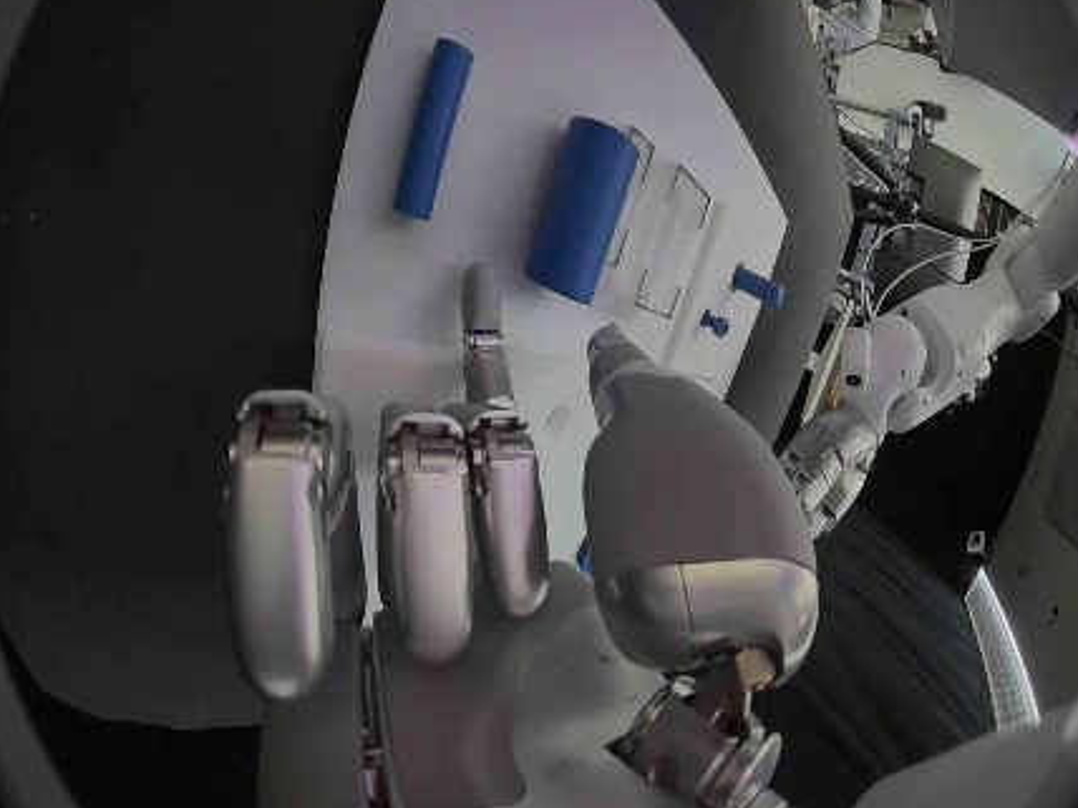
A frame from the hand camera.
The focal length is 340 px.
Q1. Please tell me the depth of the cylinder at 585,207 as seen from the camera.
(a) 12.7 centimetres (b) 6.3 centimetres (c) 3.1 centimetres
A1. a

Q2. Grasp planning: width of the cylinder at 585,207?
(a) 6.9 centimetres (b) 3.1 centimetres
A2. b

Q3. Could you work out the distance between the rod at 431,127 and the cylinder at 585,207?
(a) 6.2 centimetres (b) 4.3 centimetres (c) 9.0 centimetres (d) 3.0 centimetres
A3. a

